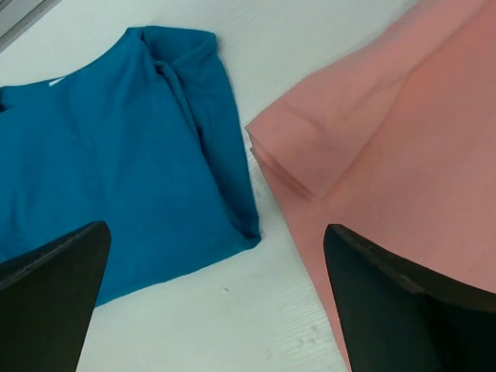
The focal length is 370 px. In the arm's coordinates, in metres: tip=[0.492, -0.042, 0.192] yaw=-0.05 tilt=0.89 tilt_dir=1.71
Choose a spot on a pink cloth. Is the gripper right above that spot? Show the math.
Pink cloth: pixel (406, 143)
Spot straight below the gripper: (270, 206)
Error right in the picture ≈ 0.104 m
Error up in the picture ≈ 0.048 m
Picture right, in the arm's axes = (cos(yaw), sin(yaw)) = (cos(-0.05), sin(-0.05)) = (0.999, -0.050)
Picture up, in the arm's axes = (-sin(yaw), cos(yaw)) = (0.050, 0.999)
Move = error right × picture right + error up × picture up = 0.104 × (0.999, -0.050) + 0.048 × (0.050, 0.999) = (0.106, 0.043) m
Goal = tip + move = (0.492, -0.042) + (0.106, 0.043) = (0.598, 0.001) m
Distance to move = √(0.106² + 0.043²) = 0.114 m
Lined up (within 0.02 m)? 0.114 ≥ 0.02, so no
